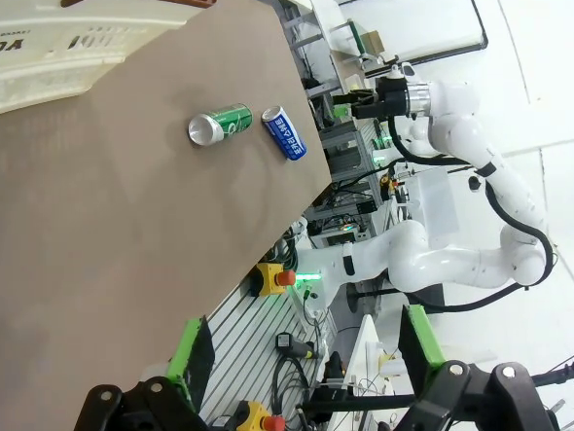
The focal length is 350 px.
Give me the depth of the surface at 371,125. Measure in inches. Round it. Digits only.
107
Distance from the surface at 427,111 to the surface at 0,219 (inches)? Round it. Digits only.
31
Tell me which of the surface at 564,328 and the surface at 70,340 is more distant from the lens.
surface at 564,328
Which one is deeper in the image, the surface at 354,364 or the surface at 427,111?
surface at 354,364
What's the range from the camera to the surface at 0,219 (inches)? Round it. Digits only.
10
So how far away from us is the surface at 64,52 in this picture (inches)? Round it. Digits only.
9
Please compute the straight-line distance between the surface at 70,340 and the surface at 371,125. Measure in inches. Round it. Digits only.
107
